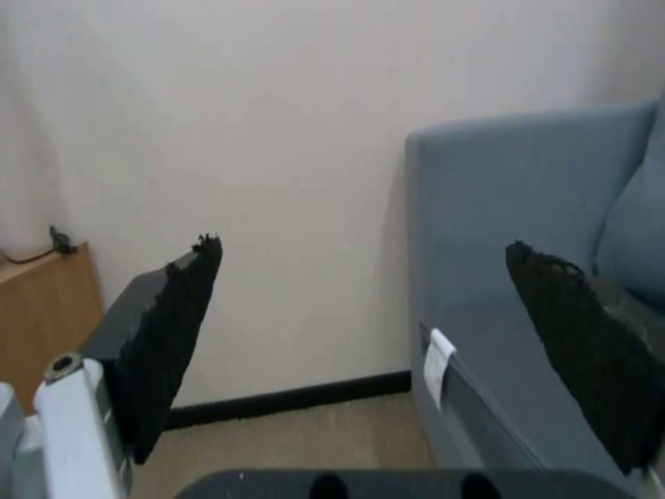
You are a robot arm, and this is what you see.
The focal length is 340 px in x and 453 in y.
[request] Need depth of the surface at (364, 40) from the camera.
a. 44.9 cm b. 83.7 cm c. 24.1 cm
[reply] b.
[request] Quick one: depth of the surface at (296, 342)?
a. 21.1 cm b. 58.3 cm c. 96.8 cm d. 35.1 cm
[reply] c.
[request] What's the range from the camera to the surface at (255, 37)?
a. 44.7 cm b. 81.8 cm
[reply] b.
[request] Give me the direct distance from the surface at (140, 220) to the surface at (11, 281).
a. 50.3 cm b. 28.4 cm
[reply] b.
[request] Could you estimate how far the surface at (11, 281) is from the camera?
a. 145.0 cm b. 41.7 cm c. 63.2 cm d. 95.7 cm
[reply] c.
